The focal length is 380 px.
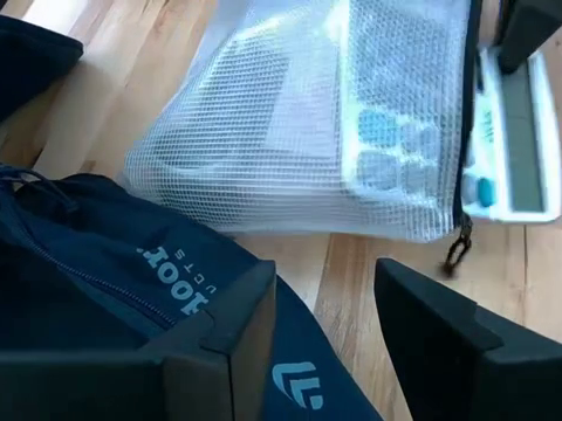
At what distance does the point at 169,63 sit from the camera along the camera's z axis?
0.360 metres

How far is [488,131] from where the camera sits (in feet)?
0.726

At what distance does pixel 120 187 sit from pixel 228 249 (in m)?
0.089

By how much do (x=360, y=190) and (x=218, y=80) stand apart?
0.123 meters

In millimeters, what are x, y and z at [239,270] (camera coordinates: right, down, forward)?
(-21, 31, 195)

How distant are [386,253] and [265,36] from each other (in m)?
0.166

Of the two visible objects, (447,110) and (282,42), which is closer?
(447,110)

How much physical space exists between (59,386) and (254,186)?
18.5 centimetres

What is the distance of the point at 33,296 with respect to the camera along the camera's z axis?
275 millimetres

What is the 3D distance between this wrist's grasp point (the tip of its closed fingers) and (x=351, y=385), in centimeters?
9.3

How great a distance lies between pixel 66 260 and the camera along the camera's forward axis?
0.541 ft

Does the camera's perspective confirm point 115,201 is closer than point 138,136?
Yes

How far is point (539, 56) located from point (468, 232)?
0.125 metres

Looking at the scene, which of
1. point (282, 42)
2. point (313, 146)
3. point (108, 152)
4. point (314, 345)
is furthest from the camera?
point (108, 152)

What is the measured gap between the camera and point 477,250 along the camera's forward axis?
0.823ft

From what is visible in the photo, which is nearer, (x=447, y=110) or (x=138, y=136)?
(x=447, y=110)

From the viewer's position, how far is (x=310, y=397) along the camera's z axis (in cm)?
16.3

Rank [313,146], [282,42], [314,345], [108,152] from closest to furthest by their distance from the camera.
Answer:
1. [314,345]
2. [313,146]
3. [282,42]
4. [108,152]

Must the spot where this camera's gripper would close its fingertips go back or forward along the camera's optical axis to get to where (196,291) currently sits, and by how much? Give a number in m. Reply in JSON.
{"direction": "forward", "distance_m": 0.069}

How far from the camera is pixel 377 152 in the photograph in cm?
19.8

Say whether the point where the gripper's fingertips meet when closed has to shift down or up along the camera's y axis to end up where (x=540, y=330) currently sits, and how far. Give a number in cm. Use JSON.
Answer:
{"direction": "down", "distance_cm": 5.4}

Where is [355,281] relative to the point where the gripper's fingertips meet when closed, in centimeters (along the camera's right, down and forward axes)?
(3.6, 2.8, 14.6)

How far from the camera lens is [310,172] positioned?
0.207 m

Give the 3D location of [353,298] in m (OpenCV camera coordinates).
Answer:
(0.048, 0.059, 0.250)

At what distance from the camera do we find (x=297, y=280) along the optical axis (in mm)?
260

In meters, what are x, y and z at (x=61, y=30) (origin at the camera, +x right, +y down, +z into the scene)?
(-0.227, -0.186, 0.399)

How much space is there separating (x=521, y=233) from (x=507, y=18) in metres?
0.140
